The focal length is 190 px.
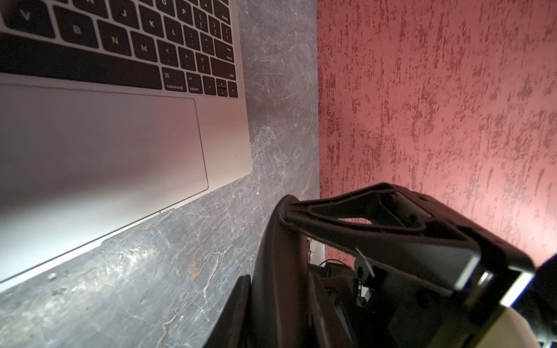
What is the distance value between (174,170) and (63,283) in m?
0.093

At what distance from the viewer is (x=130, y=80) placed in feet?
0.453

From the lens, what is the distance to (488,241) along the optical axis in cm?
8.7

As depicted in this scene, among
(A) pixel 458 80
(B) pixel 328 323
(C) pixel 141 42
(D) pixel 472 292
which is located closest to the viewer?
(B) pixel 328 323

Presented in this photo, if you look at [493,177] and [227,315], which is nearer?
[227,315]

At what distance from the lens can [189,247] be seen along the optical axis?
199 millimetres

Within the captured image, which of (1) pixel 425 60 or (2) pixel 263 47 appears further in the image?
(1) pixel 425 60

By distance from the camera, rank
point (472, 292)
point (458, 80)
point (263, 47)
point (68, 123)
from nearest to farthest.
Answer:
point (472, 292) → point (68, 123) → point (263, 47) → point (458, 80)

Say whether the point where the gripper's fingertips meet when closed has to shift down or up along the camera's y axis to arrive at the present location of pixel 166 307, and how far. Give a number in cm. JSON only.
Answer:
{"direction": "down", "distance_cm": 6.5}

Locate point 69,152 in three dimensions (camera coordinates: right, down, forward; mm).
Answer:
(-119, -11, 112)

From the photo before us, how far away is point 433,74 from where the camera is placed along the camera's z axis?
0.514 metres

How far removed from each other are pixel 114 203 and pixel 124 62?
91 mm

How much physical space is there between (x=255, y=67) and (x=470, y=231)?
293 mm

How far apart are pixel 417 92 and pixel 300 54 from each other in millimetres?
346

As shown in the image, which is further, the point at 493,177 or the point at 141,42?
the point at 493,177

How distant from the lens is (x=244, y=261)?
0.950ft

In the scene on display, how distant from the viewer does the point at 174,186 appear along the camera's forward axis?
0.564 ft

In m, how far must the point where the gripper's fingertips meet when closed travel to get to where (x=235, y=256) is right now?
0.190

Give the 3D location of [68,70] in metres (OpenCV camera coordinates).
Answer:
(-0.117, -0.054, 0.110)

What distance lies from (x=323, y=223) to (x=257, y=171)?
223mm

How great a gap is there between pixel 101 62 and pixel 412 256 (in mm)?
200

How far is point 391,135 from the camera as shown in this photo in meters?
0.588

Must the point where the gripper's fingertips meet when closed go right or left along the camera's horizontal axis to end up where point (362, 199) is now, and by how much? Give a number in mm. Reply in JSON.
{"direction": "right", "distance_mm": 54}

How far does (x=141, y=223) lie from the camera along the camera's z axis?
0.158 m

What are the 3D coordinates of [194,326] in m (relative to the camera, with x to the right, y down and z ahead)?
(-0.088, 0.155, 0.209)

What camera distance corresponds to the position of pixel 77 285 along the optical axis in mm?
124

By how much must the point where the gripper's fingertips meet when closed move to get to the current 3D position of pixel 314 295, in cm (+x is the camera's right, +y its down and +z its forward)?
(1.5, -0.5, -1.7)
